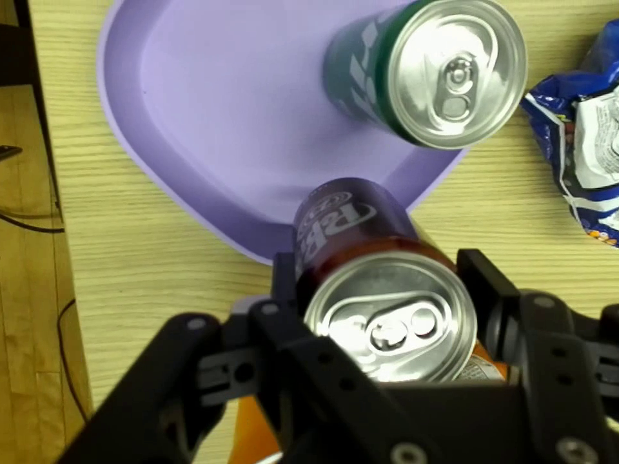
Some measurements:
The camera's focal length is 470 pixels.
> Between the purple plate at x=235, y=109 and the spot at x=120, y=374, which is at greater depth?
The spot at x=120, y=374
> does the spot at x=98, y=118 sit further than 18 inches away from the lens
No
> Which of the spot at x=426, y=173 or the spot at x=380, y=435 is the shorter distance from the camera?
The spot at x=380, y=435
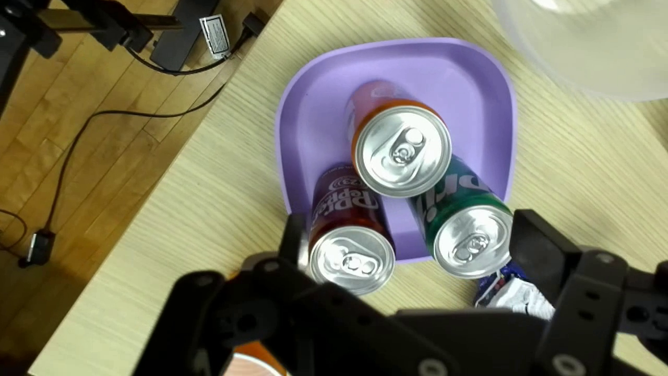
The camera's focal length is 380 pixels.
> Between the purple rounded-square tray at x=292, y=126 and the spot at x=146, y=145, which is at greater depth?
The spot at x=146, y=145
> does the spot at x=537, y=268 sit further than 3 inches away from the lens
Yes
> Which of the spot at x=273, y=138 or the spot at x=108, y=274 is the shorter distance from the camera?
The spot at x=273, y=138
